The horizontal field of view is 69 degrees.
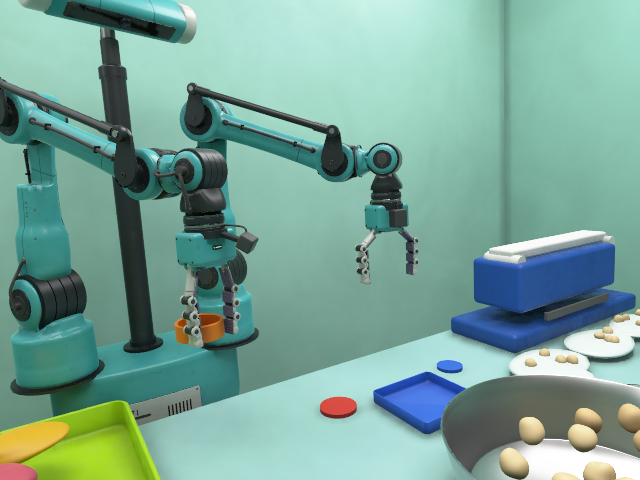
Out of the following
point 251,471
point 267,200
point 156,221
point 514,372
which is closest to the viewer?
point 251,471

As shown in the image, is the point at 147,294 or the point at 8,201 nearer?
the point at 147,294

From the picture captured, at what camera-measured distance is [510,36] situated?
2.107 metres

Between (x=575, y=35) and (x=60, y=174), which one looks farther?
(x=575, y=35)

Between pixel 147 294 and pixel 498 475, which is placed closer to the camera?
pixel 498 475

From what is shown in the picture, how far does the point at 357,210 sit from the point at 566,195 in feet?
3.042

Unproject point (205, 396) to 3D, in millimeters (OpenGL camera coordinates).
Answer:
(-262, -358, -1059)

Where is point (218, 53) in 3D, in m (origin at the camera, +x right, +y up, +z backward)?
(-0.319, 0.586, -1.456)

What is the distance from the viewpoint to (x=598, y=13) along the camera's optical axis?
70.06 inches

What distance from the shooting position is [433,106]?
1945 millimetres

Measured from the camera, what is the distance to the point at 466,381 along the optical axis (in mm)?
1035

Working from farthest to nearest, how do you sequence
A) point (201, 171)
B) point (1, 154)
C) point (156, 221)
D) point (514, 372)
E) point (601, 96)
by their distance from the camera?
1. point (601, 96)
2. point (156, 221)
3. point (1, 154)
4. point (514, 372)
5. point (201, 171)

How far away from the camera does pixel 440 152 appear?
1.989m

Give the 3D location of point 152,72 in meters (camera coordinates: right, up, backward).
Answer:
(-0.492, 0.492, -1.360)

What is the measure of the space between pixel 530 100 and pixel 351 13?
923mm

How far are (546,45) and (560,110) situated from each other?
0.939ft

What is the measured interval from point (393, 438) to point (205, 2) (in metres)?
1.327

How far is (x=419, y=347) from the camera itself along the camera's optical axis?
1.250 metres

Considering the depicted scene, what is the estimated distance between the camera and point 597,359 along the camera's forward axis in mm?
1109

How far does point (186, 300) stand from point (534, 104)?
1900mm

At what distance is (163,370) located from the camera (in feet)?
3.270

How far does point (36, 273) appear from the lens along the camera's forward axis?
0.886 m

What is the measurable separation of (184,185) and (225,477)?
0.471m
